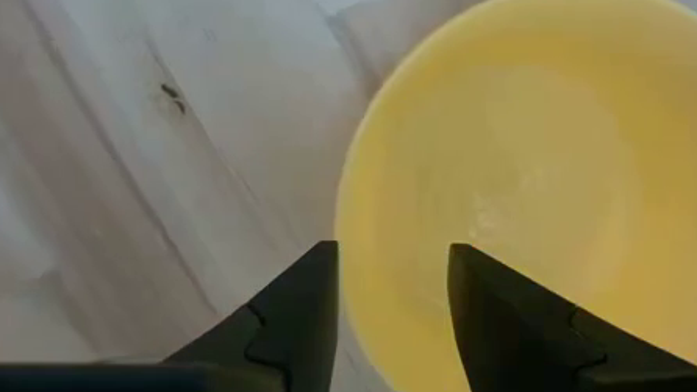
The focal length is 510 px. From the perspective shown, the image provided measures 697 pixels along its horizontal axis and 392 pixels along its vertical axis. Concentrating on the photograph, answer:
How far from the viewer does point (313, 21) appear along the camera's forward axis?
0.525ft

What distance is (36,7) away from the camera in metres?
0.151

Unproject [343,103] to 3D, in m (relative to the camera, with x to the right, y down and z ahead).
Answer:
(-0.002, -0.030, 0.165)

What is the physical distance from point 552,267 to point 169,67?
14.5 cm

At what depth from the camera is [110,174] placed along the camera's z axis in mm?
161

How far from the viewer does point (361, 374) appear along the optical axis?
7.08 inches

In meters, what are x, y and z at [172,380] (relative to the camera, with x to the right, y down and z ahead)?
(-0.012, 0.013, 0.036)

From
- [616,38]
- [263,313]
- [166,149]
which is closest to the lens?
[263,313]

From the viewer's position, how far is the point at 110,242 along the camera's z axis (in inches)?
6.45

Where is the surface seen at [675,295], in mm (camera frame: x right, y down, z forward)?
(106, 32, 164)

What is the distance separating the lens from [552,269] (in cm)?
17.8

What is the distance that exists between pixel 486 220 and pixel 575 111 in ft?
0.158

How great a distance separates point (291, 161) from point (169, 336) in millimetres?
71

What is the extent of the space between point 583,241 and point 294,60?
0.384 feet

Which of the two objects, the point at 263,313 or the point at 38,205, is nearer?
the point at 263,313

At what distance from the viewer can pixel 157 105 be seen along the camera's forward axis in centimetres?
15.9

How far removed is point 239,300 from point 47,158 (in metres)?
0.076

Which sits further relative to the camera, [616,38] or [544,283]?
[544,283]

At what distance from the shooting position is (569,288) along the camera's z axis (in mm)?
181

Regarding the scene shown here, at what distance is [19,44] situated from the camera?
0.498 feet

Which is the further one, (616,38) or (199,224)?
(199,224)

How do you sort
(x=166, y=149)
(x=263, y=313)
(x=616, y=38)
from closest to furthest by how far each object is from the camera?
1. (x=263, y=313)
2. (x=616, y=38)
3. (x=166, y=149)
